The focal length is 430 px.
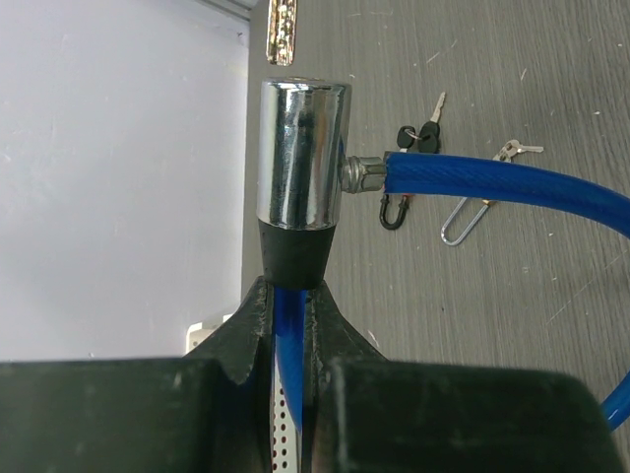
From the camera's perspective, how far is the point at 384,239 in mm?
485

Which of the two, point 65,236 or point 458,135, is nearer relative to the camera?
point 458,135

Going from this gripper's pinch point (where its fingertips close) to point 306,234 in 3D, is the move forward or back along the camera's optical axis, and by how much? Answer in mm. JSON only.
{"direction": "back", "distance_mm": 28}

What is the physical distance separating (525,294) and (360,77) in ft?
1.15

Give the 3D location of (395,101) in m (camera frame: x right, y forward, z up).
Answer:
(0.093, 0.502, 0.157)

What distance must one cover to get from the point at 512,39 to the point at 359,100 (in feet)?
0.67

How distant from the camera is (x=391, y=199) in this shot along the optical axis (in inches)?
18.95

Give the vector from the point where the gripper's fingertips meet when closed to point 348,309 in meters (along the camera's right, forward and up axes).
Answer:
(0.051, 0.369, -0.070)

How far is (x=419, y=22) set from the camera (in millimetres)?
488

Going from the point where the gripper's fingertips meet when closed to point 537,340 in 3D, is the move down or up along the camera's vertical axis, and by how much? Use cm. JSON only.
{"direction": "down", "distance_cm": 6.2}

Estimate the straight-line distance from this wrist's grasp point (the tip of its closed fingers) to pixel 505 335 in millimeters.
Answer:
275

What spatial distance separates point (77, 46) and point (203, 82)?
8.83 inches

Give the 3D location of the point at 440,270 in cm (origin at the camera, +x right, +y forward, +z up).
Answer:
(12.1, 41.9, -3.3)

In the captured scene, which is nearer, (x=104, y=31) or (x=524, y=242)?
(x=524, y=242)

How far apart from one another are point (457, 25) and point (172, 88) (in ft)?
1.76

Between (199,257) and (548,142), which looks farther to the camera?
(199,257)

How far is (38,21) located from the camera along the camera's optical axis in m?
0.66

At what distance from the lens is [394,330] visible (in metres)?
0.46

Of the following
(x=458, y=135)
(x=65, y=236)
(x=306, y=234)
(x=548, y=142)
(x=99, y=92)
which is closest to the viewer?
(x=306, y=234)

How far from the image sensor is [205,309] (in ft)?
2.43

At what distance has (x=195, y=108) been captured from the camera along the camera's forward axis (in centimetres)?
80.2

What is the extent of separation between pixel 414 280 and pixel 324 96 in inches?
14.09

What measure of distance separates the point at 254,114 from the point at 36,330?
0.52m

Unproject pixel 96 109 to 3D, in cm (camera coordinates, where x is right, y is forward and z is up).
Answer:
(-36.6, 69.2, 21.2)

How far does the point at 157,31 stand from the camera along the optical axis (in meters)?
0.79

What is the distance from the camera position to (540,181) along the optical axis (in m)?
0.13

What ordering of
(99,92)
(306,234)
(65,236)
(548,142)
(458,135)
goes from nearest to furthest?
(306,234) → (548,142) → (458,135) → (65,236) → (99,92)
